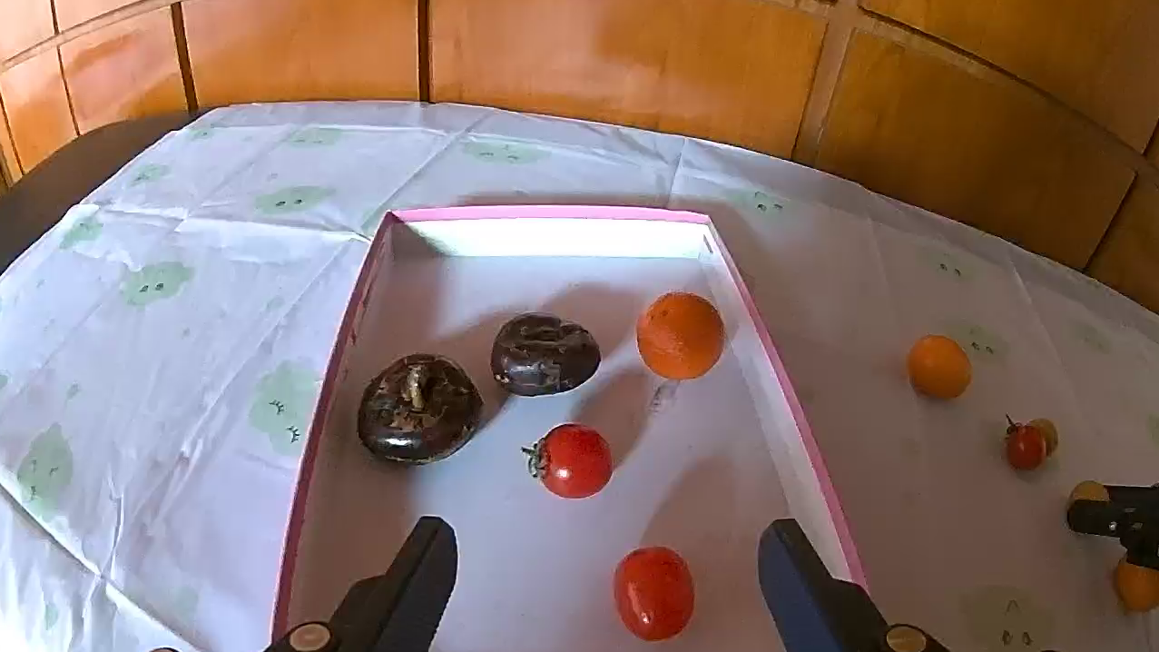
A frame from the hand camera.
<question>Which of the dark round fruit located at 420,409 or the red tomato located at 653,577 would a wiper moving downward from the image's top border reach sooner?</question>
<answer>the dark round fruit</answer>
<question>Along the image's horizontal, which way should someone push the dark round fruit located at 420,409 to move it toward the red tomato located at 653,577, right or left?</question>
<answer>right</answer>
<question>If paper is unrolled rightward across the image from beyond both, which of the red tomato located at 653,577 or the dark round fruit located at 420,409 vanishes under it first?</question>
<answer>the dark round fruit</answer>
